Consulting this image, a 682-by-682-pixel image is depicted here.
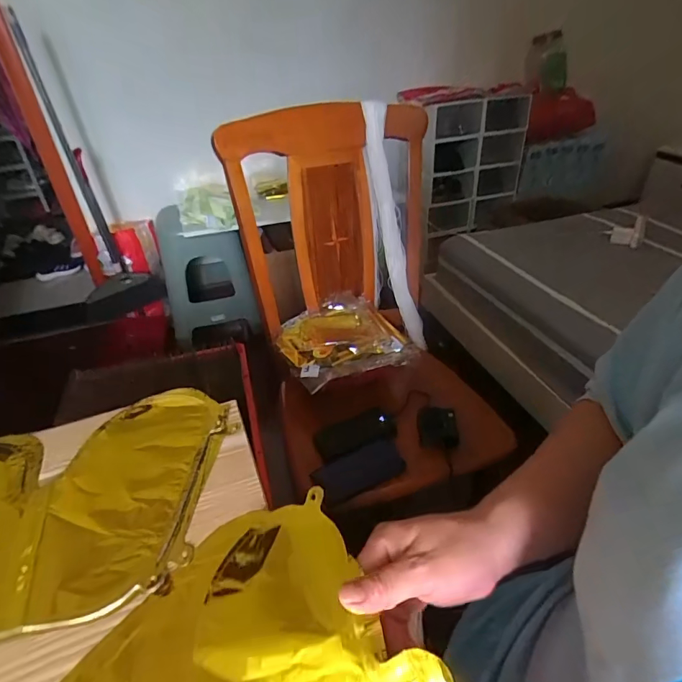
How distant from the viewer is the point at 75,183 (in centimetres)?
161.2

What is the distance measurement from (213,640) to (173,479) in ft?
0.481

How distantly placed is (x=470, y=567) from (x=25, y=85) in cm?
185.3

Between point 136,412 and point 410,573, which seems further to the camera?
point 136,412

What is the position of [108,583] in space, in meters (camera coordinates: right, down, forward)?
(-0.174, 0.182, 0.325)

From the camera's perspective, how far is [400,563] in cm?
27.4

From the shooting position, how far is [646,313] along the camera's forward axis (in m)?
0.296

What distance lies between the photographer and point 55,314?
2252 mm

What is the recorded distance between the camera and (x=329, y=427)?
874 mm

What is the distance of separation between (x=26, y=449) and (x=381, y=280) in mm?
935

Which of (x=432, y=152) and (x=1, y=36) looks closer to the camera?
(x=1, y=36)

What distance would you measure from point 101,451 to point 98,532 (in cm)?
8.9

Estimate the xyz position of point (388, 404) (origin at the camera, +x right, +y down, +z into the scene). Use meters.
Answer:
(0.102, 0.136, 0.922)

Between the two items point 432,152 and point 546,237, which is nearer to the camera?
point 546,237

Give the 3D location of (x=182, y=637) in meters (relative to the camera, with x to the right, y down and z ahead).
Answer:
(-0.107, 0.201, 0.293)

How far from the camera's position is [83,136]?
169.2cm

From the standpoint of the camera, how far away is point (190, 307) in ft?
6.054

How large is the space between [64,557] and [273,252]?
5.513 feet

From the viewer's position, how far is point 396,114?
983mm

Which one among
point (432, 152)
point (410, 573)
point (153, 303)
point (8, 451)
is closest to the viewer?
point (410, 573)

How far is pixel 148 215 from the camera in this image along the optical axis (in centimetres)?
235.1

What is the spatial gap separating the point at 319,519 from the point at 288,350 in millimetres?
652

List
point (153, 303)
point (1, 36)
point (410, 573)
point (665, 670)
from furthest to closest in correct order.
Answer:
point (153, 303) → point (1, 36) → point (410, 573) → point (665, 670)
